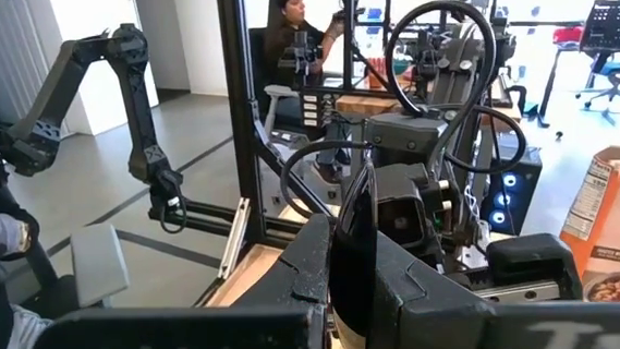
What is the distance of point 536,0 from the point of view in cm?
354.4

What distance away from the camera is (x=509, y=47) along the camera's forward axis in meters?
0.475

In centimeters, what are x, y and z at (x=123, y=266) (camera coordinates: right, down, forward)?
(-42.2, 20.8, 80.7)

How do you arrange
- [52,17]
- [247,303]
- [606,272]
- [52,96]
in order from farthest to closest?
[52,17] > [52,96] > [606,272] > [247,303]

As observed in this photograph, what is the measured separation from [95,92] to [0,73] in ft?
2.431

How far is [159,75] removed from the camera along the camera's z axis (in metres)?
4.516

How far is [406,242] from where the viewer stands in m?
0.230

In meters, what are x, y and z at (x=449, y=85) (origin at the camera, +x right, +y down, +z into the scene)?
(0.156, -0.099, 0.400)

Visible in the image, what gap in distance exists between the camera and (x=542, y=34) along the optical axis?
373.1 cm

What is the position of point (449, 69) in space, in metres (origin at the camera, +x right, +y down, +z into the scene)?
(0.158, -0.119, 0.404)

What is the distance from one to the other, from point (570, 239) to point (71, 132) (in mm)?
4343

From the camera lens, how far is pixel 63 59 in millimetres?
610

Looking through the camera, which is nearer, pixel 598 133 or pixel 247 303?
pixel 247 303

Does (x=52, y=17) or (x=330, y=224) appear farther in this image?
(x=52, y=17)

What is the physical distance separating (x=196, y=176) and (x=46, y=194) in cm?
110.6

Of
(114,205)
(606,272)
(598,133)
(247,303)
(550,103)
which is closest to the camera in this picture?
(247,303)

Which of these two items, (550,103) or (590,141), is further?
(550,103)

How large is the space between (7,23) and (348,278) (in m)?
4.248

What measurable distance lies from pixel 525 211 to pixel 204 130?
286.9 cm

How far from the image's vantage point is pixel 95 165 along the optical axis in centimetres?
306.0

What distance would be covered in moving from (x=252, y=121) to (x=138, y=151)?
294mm

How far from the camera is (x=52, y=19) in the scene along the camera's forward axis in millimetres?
3187

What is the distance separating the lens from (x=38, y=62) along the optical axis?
332.3cm
